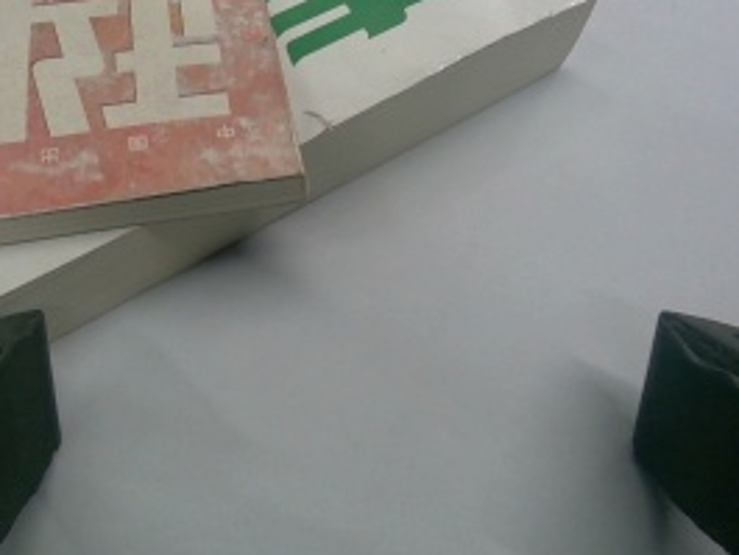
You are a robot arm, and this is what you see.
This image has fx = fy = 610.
As the crow flies, the surface at (305, 132) to the surface at (617, 469) is 0.073 metres.
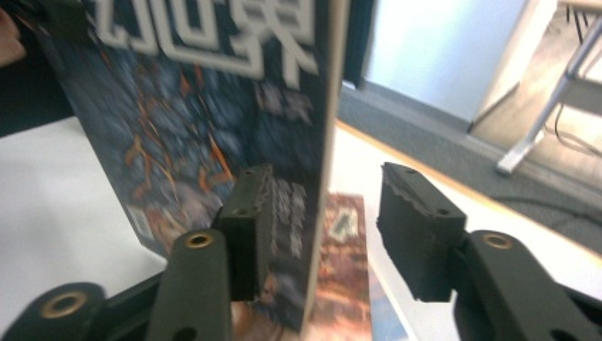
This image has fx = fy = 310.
As the crow flies, the surface at (571, 139) to the surface at (51, 210) is 2.313 metres.
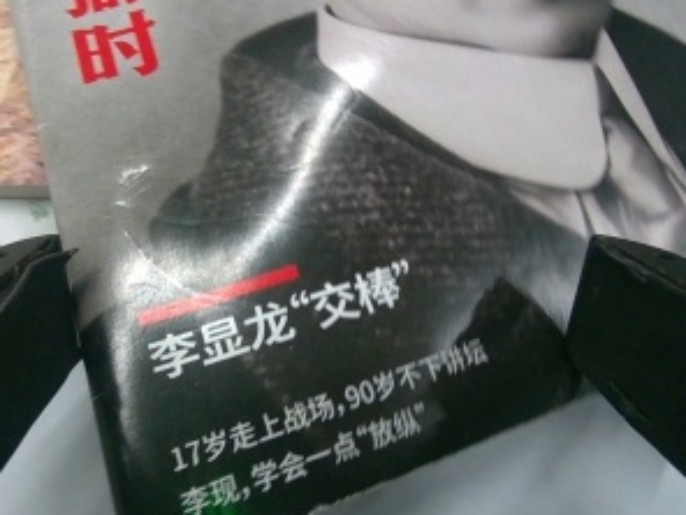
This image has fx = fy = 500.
As the crow flies, the surface at (59, 474) to the surface at (390, 45) is 0.113 metres.
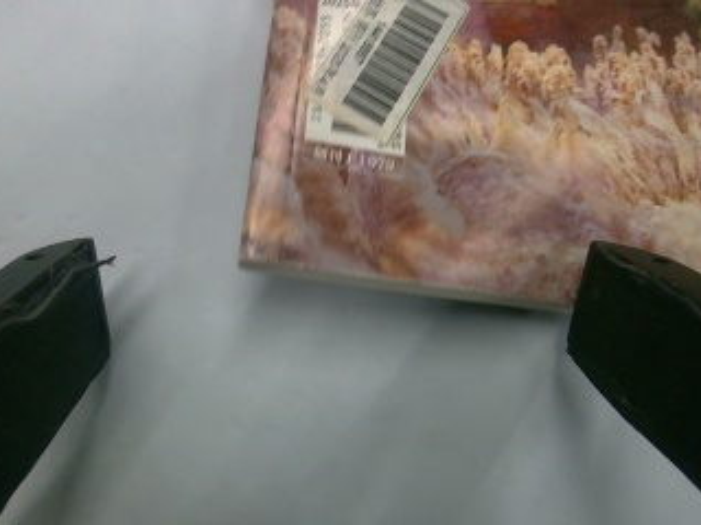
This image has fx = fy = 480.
As the crow flies, the surface at (211, 176) to the surface at (502, 36) is 0.081 metres.
